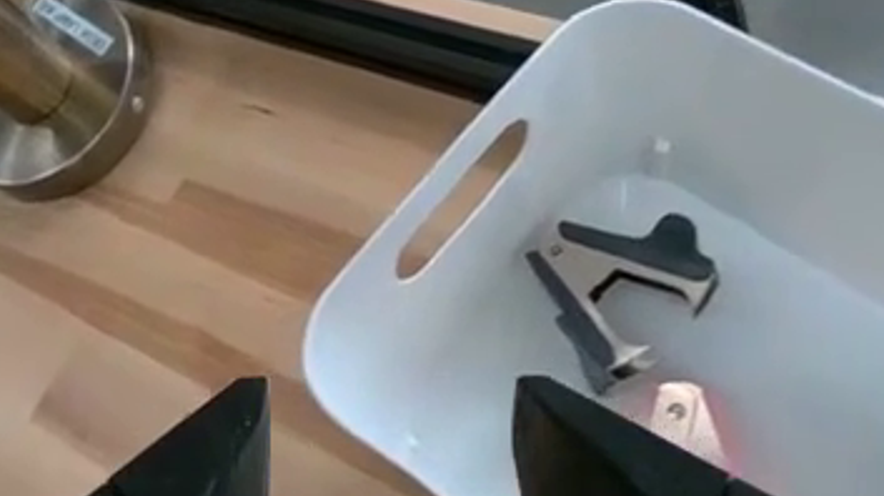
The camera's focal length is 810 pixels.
**A stop to keep the dark staple remover near (667, 249) from being shoved away by the gripper should go on which side of the dark staple remover near (667, 249), right or left, in the camera's view?**
Right.

**If a curtain were drawn across the photo starting from the left edge, would the dark staple remover near (667, 249) be hidden before the centre is?**
No.

